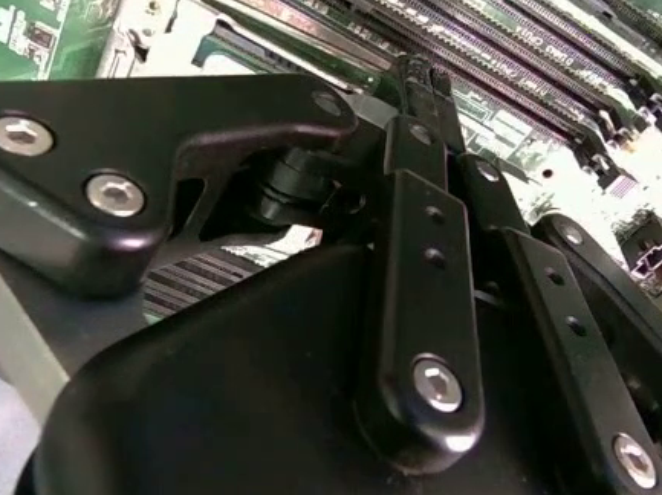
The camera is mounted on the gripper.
In this image, the depth of the point at (272, 370) is roughly 7 centimetres.
Taking depth into account, the point at (457, 399) and the point at (92, 132) are 6 centimetres apart.
Seen from the camera, the point at (457, 399) lies at a depth of 7 centimetres.
Relative to the camera, the point at (92, 132) sits at a depth of 8 centimetres.
